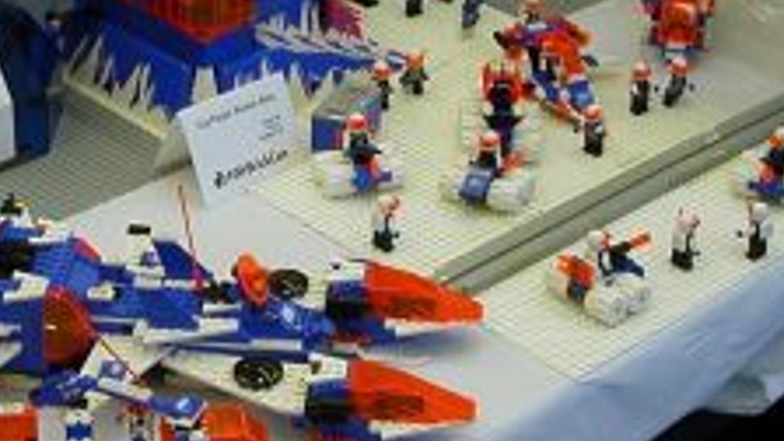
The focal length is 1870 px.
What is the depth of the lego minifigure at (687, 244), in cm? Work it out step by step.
Edges: (689, 211), (682, 270)
Real size ≈ 4.4 cm
Size in pixels = √((689 - 682)² + (270 - 211)²) = 59 px
Depth = focal length × real size / size in pixels = 1870 × 4.4 / 59 = 139.5 cm
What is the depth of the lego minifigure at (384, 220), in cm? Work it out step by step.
Edges: (388, 194), (384, 253)
Real size ≈ 4.4 cm
Size in pixels = √((388 - 384)² + (253 - 194)²) = 59 px
Depth = focal length × real size / size in pixels = 1870 × 4.4 / 59 = 139.5 cm
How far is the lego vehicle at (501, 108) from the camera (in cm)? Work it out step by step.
Edges: (502, 62), (502, 166)
Real size ≈ 8.4 cm
Size in pixels = 166 - 62 = 104 px
Depth = focal length × real size / size in pixels = 1870 × 8.4 / 104 = 151.0 cm
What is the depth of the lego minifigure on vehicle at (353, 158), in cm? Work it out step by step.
Edges: (313, 173), (399, 173)
Real size ≈ 6.7 cm
Size in pixels = 399 - 313 = 86 px
Depth = focal length × real size / size in pixels = 1870 × 6.7 / 86 = 145.7 cm
